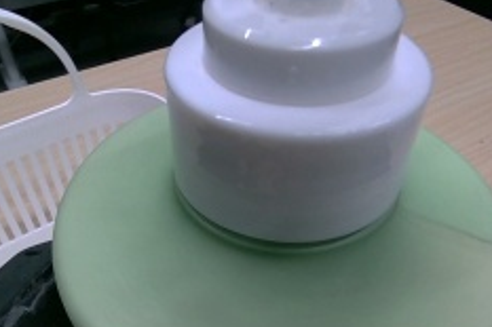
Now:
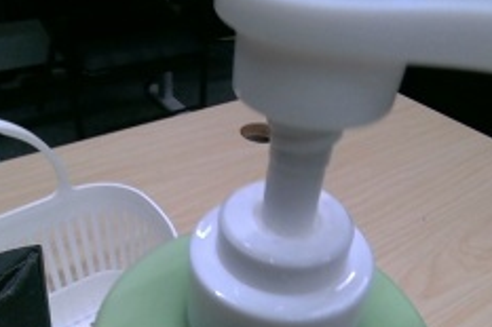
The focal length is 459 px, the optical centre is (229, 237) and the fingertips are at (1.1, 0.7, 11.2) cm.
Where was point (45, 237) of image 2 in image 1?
[63, 150]
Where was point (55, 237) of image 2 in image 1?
[74, 151]
